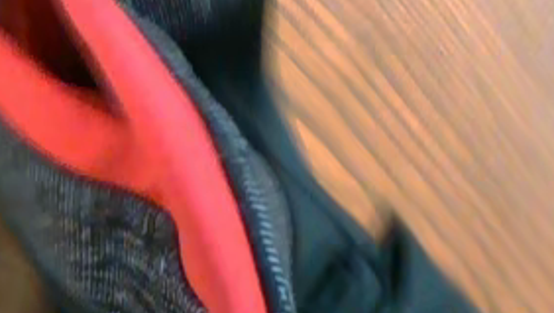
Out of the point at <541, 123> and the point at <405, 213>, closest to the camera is the point at <405, 213>.
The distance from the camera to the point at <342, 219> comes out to 28.3 centimeters.
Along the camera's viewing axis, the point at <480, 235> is 34.5 centimeters out.
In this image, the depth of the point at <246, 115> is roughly 24.9 centimeters.
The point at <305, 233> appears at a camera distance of 26.8 centimeters.
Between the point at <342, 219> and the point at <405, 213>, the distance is 4.3 centimeters.
